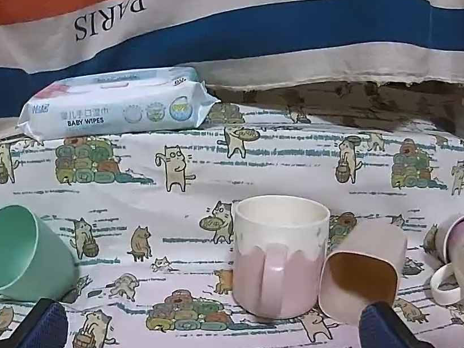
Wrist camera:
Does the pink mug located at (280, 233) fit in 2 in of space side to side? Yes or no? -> no
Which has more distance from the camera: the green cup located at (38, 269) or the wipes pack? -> the wipes pack
